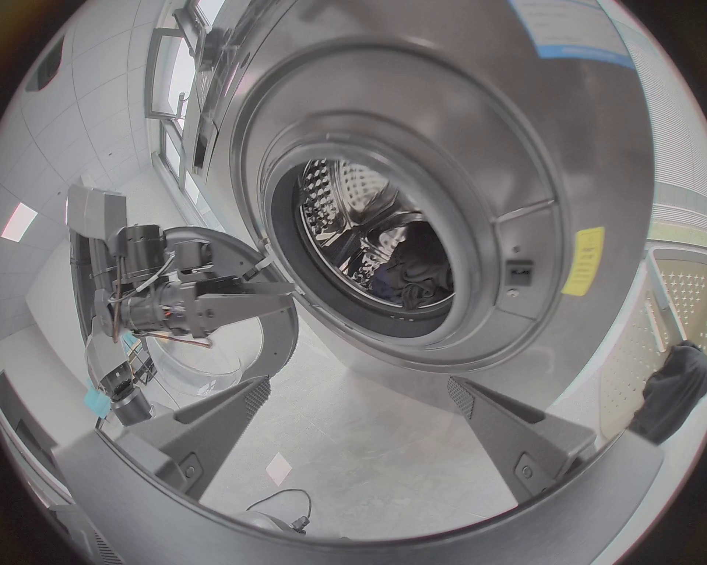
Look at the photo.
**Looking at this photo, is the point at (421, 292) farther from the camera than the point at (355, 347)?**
no

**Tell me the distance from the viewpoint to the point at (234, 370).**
It's roughly 16.7 inches from the lens.

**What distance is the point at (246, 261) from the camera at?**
Maybe 13.1 inches.

